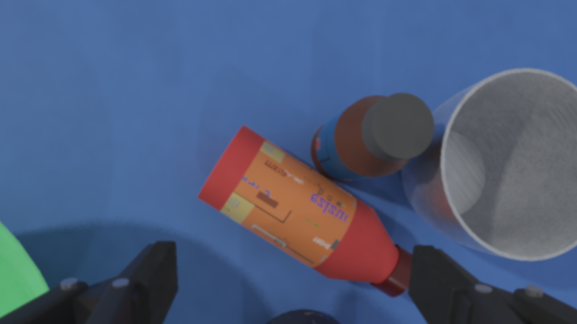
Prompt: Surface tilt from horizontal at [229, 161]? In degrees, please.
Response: 1

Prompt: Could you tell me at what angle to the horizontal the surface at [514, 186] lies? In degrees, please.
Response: 69

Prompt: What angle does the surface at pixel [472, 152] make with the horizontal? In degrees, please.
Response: 1

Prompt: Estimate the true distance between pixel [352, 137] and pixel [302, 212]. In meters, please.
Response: 0.047

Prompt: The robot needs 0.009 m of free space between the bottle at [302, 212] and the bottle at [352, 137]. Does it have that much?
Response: no

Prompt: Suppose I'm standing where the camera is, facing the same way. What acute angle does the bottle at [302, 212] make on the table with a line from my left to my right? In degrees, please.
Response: 32

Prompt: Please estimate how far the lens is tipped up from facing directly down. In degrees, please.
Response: 12

